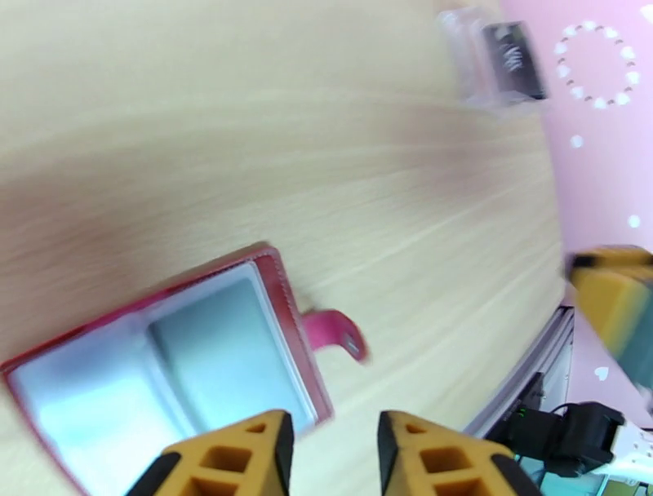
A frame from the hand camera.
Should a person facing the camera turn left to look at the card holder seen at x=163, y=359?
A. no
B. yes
A
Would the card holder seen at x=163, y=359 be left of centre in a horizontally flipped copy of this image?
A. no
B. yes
A
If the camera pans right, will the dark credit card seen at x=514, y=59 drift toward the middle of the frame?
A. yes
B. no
A
